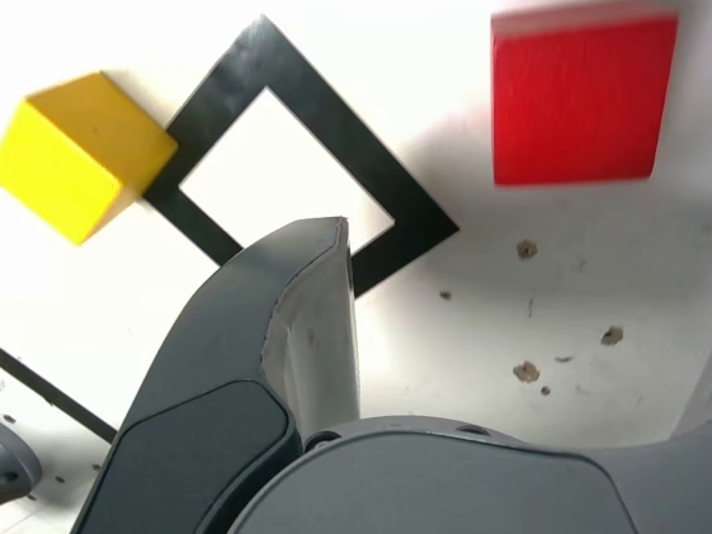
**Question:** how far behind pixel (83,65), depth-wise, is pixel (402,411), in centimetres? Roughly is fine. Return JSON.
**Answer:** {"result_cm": 7}

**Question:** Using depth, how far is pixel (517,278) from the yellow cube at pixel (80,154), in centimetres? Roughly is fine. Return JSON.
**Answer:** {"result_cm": 17}

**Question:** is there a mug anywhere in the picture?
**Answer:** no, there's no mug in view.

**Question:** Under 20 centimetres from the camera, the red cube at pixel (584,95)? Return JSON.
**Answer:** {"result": true}

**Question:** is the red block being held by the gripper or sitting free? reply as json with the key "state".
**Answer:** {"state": "sitting free"}

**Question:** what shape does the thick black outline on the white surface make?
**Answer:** it makes a square, turned so it looks like a diamond.

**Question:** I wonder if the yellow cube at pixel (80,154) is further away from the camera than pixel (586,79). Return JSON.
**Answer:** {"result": true}

